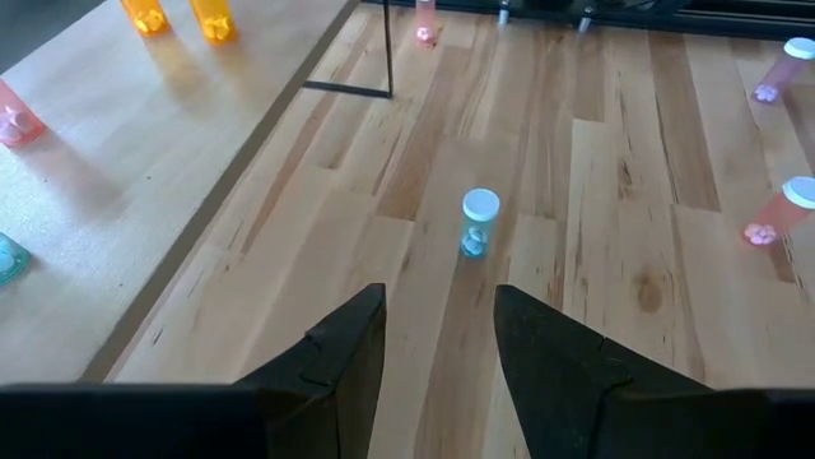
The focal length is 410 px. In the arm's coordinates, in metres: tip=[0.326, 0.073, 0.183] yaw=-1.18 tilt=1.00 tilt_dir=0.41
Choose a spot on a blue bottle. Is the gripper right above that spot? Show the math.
Blue bottle: at (481, 203)
Where the gripper would land: (441, 448)
Gap right in the image ≈ 0.037 m
Gap up in the image ≈ 0.152 m
Image right, in the arm's axes = (cos(yaw), sin(yaw)) = (cos(-1.18), sin(-1.18)) = (0.381, -0.925)
Image up, in the arm's axes = (-sin(yaw), cos(yaw)) = (0.925, 0.381)
Move = gap right × image right + gap up × image up = 0.037 × (0.381, -0.925) + 0.152 × (0.925, 0.381) = (0.155, 0.024) m
New position = tip + move = (0.326, 0.073) + (0.155, 0.024) = (0.481, 0.097) m
Length of the move = √(0.155² + 0.024²) = 0.157 m
Lined up (within 0.02 m)? 0.157 ≥ 0.02, so no
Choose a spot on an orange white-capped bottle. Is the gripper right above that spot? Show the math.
Orange white-capped bottle: at (219, 36)
Where the gripper would land: (441, 448)
Gap right in the image ≈ -0.143 m
Gap up in the image ≈ 0.231 m
Image right, in the arm's axes = (cos(yaw), sin(yaw)) = (cos(-1.18), sin(-1.18)) = (0.381, -0.925)
Image up, in the arm's axes = (-sin(yaw), cos(yaw)) = (0.925, 0.381)
Move = gap right × image right + gap up × image up = -0.143 × (0.381, -0.925) + 0.231 × (0.925, 0.381) = (0.159, 0.220) m
New position = tip + move = (0.326, 0.073) + (0.159, 0.220) = (0.485, 0.293) m
Length of the move = √(0.159² + 0.220²) = 0.271 m
Lined up (within 0.02 m)? 0.271 ≥ 0.02, so no
